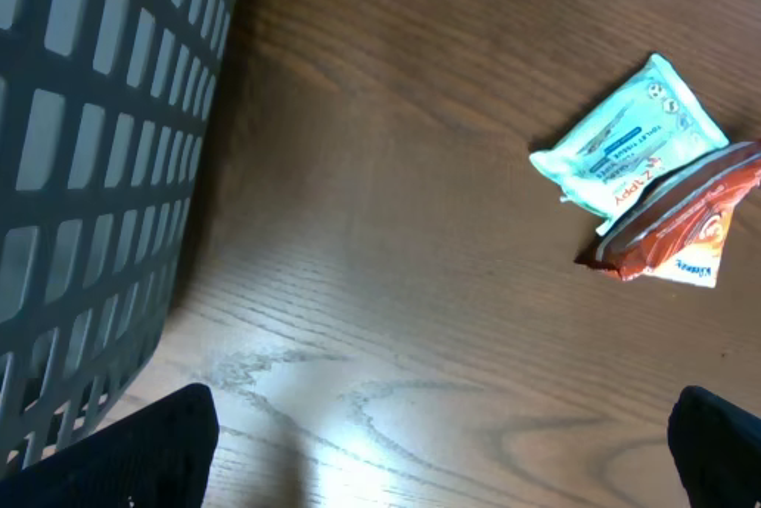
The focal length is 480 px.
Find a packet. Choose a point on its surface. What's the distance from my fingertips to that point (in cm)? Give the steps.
Where the fingertips would meet: at (435, 413), depth ≈ 9.5 cm
Packet: at (648, 130), depth ≈ 33.8 cm
Ahead = object depth - fingertip depth = 33.8 - 9.5 = 24.3 cm
Right of the fingertips ≈ 14.8 cm
Down from the fingertips ≈ -11.4 cm
Total distance = sqrt(ahead^2 + right^2 + down^2) = sqrt(24.3^2 + 14.8^2 + (-11.4)^2) = 30.7 cm
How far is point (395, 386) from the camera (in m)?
0.36
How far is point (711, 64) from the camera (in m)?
0.37
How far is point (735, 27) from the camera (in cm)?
37.2
